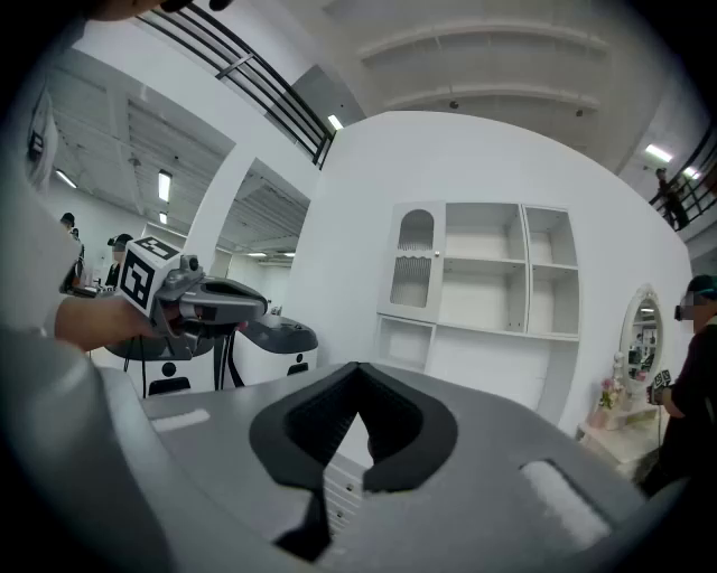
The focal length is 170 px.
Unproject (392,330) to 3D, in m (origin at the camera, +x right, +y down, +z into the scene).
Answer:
(0.206, 0.286, 1.012)

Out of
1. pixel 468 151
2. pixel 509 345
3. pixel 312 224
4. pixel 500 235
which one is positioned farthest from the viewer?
pixel 312 224

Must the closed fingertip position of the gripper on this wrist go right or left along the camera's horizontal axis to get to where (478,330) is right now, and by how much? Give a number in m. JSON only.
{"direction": "right", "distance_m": 0.520}

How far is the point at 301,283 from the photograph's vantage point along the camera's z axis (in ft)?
5.069

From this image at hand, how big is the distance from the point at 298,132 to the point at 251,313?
2.587 metres

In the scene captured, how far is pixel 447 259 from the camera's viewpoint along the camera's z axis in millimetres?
751

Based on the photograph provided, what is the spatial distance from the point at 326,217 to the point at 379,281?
0.873 m

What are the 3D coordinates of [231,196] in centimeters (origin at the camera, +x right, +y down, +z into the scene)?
(-101.1, -69.8, 106.2)

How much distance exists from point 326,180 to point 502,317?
2.006m

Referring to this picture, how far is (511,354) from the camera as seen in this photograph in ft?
2.208

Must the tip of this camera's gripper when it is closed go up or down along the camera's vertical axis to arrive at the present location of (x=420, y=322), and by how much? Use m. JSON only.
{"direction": "down", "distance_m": 0.123}

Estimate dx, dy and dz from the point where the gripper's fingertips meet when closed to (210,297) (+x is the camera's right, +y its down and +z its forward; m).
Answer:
(-0.169, -0.038, 0.055)

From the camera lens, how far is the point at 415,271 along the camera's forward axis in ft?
2.650

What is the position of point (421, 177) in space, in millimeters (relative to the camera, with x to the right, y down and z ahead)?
(476, -818, 1122)

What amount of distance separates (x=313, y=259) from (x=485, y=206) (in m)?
1.365

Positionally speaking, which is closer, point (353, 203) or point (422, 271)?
point (422, 271)

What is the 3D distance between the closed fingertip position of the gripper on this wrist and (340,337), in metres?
1.164

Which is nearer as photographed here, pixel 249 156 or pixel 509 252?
pixel 509 252

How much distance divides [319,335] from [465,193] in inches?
58.65

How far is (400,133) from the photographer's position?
1.333 meters

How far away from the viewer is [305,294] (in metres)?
1.490

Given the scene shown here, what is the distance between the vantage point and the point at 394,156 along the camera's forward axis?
129.4cm

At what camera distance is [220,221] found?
103.0 centimetres

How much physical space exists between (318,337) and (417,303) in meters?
0.873

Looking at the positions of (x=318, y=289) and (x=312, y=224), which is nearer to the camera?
(x=318, y=289)

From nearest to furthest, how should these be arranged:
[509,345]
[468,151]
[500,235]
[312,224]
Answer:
[509,345], [500,235], [468,151], [312,224]

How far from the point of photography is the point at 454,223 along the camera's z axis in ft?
3.073
